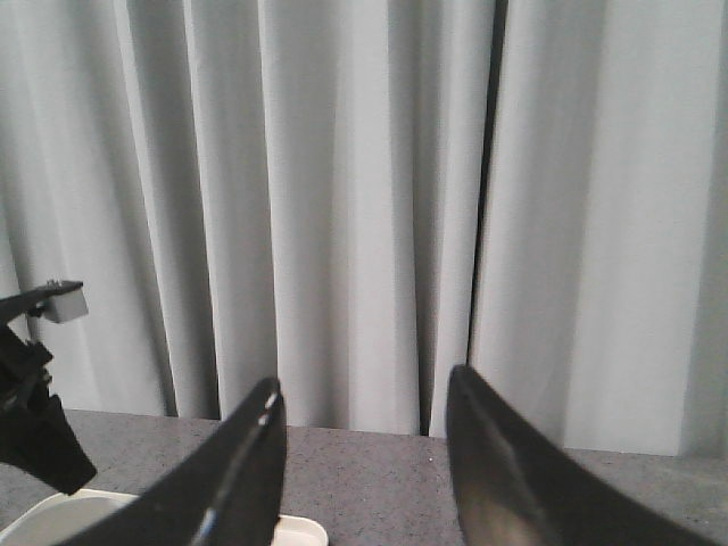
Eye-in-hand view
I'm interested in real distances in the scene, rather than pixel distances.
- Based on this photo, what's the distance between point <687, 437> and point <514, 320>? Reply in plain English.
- About 23.0 centimeters.
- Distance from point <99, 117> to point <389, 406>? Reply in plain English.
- Estimated: 51.6 centimeters.
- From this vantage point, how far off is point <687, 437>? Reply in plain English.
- It's roughly 63.7 centimeters from the lens.
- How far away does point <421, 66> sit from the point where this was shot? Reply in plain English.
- I'd estimate 63.8 centimeters.
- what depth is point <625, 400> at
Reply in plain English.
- Point <625, 400> sits about 66.0 centimeters away.
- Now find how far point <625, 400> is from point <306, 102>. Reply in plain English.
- Roughly 51.0 centimeters.
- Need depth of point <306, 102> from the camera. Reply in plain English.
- 65.6 centimeters or so.
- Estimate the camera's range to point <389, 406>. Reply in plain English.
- I'd estimate 70.3 centimeters.
